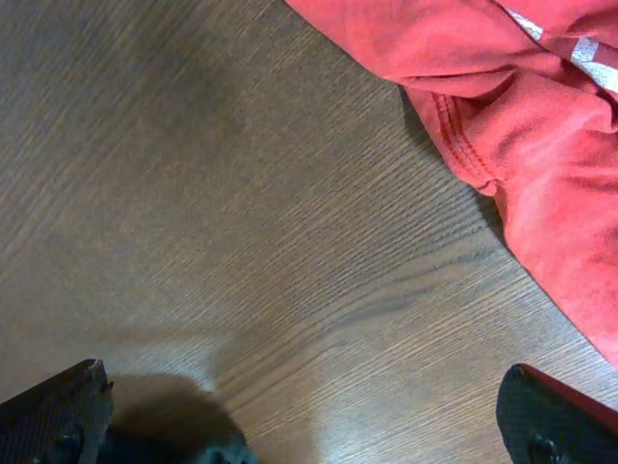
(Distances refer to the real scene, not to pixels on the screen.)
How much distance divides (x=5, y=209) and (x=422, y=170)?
9.84 inches

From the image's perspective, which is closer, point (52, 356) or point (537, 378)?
point (537, 378)

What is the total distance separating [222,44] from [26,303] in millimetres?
224

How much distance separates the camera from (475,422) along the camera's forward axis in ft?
0.840

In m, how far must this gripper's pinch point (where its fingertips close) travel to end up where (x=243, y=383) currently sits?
0.197

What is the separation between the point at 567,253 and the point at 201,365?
22.4 cm

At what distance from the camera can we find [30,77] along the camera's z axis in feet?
0.720

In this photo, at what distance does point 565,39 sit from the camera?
16.5 centimetres

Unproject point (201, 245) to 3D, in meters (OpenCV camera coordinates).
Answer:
(-0.062, 0.008, 0.241)

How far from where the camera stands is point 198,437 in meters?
0.304

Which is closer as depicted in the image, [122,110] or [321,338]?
[122,110]

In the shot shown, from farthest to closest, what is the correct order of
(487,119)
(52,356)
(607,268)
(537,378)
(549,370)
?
(52,356) > (549,370) > (607,268) > (487,119) > (537,378)

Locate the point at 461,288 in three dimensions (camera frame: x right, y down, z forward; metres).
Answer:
(0.081, 0.030, 0.224)

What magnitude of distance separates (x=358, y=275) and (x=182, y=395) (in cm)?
15.8

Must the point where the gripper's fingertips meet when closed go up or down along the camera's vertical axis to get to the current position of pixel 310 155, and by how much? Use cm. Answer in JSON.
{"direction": "up", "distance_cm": 7.3}

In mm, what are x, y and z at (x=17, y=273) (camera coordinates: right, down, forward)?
(-194, 28, 274)

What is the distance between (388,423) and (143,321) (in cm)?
17.1

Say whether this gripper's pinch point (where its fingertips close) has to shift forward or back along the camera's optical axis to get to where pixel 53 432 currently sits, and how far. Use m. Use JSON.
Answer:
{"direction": "back", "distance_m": 0.021}

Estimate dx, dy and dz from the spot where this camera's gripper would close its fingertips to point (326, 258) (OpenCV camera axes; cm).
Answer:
(1.1, -2.0, 13.6)

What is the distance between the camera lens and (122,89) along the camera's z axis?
0.699ft

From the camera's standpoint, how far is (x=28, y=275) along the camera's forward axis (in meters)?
0.273

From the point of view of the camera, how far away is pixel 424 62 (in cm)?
17.4

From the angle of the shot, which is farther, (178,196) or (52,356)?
(52,356)

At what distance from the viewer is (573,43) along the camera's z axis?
0.164m

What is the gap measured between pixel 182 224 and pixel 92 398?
6.23 inches

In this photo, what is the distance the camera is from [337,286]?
23.6cm

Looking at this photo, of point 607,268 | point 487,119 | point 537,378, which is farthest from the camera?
point 607,268
